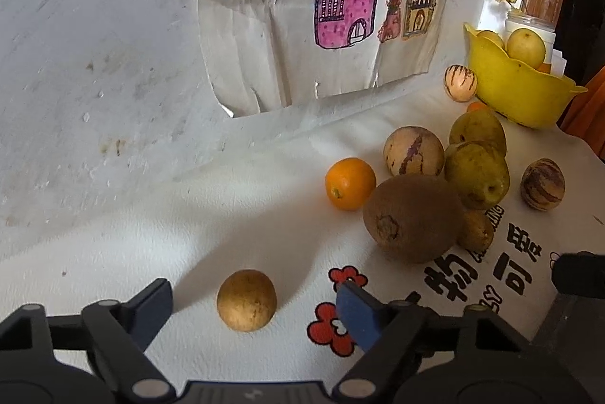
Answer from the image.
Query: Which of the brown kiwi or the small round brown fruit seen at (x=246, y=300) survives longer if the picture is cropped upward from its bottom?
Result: the brown kiwi
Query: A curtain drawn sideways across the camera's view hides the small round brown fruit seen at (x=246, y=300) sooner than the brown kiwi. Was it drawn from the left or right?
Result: left
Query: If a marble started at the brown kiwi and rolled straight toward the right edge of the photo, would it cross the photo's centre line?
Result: no
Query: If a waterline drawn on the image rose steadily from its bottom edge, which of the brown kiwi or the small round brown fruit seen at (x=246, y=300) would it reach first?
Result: the small round brown fruit
